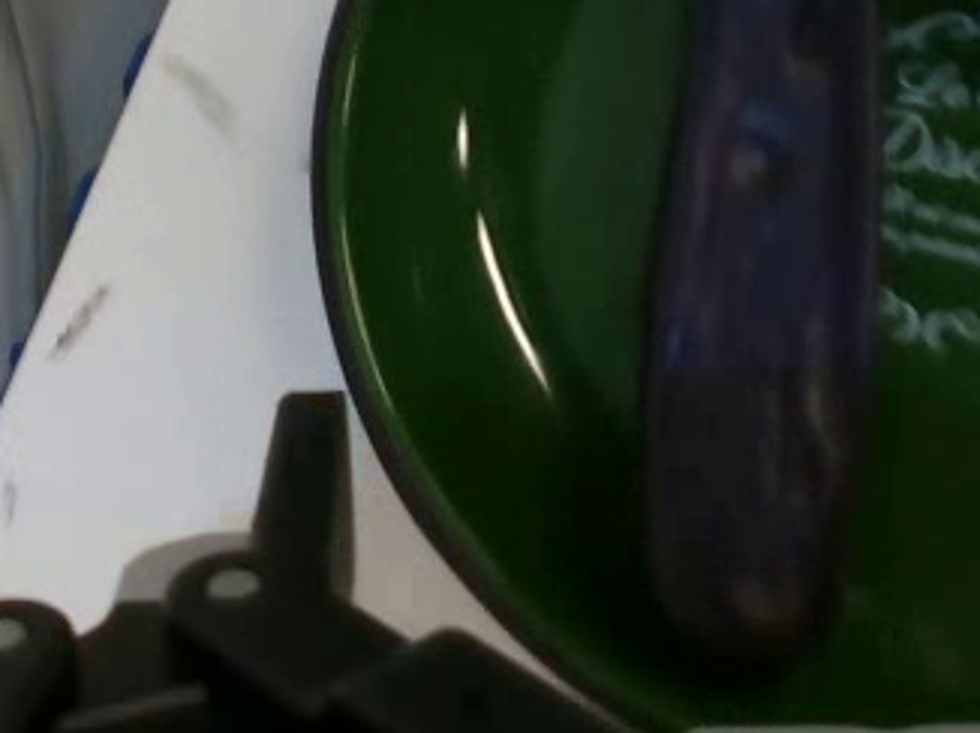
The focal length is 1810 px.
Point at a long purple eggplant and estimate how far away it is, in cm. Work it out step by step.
Pixel: (768, 262)
Opposite edges: (688, 77), (876, 93)
Span in the image = √((876 − 688)² + (93 − 77)²) = 189 px
True span ≈ 3.1 cm
Distance from the camera = focal length × true span / span in the image = 1810 × 3.1 / 189 = 29.7 cm
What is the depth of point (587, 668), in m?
0.307
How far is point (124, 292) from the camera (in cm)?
38.9
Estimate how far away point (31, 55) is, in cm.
72.8
